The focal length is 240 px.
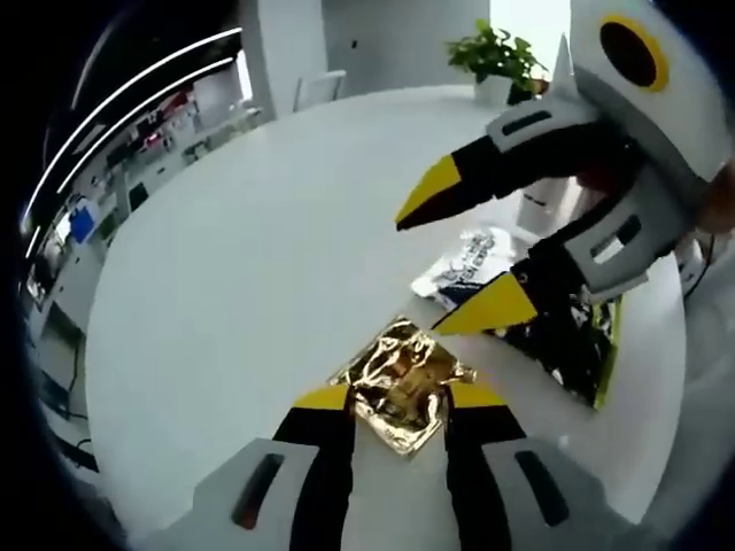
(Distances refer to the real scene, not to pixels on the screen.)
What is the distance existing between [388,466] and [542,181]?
23.3 centimetres

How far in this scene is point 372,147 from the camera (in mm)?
358

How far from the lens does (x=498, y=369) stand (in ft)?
0.434

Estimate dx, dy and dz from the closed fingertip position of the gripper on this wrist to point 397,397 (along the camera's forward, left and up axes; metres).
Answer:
(0.003, -0.006, -0.015)

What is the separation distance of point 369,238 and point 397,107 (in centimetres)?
62.6

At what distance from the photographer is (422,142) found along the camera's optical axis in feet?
1.187

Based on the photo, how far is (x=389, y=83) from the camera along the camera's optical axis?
6.904 ft

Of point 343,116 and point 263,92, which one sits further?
point 263,92

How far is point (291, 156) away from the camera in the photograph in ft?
1.231

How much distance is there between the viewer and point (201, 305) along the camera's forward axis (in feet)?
0.576

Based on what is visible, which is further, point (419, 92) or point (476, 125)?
point (419, 92)

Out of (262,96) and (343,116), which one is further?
(262,96)

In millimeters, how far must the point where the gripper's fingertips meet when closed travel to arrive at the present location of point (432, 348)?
35

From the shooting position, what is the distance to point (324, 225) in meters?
0.228

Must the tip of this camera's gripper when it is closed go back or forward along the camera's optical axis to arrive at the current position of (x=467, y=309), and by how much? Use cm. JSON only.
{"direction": "back", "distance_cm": 2.7}

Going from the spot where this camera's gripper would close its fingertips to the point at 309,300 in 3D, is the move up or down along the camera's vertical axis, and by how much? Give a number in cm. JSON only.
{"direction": "up", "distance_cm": 3.7}

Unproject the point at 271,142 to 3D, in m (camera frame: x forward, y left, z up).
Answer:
(0.472, 0.295, 0.342)

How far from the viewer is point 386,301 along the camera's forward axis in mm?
169

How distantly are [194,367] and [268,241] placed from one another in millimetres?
142

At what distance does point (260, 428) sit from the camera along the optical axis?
0.375ft

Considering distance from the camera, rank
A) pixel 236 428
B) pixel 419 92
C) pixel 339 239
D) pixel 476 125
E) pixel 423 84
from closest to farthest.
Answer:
pixel 236 428 < pixel 339 239 < pixel 476 125 < pixel 419 92 < pixel 423 84

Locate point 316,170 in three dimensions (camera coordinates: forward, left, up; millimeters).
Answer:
(317, 110, 163)

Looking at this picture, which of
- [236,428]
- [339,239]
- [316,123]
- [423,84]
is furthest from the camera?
[423,84]

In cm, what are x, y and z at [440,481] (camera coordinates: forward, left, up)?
(9.5, -2.6, -10.5)

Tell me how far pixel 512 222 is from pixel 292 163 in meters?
0.347

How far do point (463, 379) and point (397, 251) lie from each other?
0.113m

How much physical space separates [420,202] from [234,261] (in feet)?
0.641
